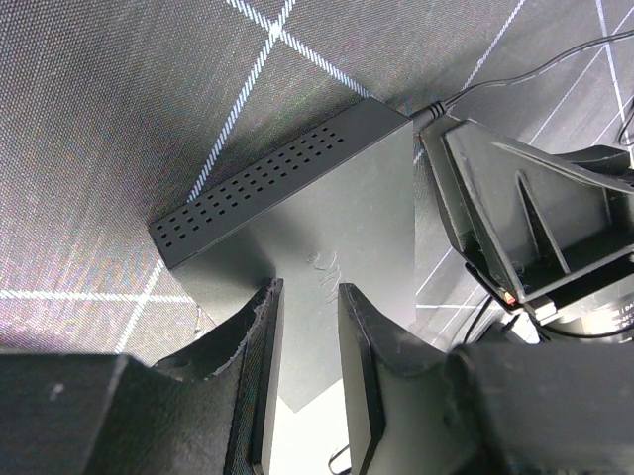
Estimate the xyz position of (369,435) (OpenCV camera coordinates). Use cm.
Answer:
(0.9, 3.5, 6.8)

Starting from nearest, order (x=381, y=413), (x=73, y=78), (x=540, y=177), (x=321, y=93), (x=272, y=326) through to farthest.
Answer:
(x=381, y=413) → (x=73, y=78) → (x=272, y=326) → (x=321, y=93) → (x=540, y=177)

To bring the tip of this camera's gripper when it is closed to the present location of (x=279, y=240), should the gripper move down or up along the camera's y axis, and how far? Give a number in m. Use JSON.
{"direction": "up", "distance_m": 0.018}

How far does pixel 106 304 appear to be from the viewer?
14.2 centimetres

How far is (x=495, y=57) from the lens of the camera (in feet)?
0.615

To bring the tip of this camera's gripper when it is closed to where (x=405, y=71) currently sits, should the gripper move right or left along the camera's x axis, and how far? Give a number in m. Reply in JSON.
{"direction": "right", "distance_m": 0.040}

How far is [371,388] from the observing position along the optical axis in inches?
2.65

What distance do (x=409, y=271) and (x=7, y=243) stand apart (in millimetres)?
169

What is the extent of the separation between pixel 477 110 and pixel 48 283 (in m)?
0.207

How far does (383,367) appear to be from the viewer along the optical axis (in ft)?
0.214

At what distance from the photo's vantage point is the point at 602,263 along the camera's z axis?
6.52 inches

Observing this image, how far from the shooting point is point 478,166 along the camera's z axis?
16.1 centimetres

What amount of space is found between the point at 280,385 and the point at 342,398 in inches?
6.41

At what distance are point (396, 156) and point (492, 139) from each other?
0.043 meters

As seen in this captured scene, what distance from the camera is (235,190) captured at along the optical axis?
0.135 metres

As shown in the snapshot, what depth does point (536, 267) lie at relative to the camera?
0.575 ft

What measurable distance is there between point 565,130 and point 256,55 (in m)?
0.256

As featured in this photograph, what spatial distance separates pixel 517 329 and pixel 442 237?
328 millimetres

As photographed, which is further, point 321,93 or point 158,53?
point 321,93

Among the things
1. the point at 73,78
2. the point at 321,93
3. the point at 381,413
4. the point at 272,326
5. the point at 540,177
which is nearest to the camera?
the point at 381,413

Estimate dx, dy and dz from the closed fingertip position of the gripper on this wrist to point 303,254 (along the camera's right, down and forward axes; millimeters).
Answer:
(-2, -12, 1)

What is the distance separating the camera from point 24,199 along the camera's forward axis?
107mm

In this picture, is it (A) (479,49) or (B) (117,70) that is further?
(A) (479,49)

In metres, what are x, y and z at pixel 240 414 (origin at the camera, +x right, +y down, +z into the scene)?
(-0.014, 0.030, 0.068)

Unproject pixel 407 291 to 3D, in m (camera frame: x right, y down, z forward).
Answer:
(0.051, 0.029, 0.222)

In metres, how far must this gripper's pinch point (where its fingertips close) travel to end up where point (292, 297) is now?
0.016

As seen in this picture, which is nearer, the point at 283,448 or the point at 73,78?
the point at 73,78
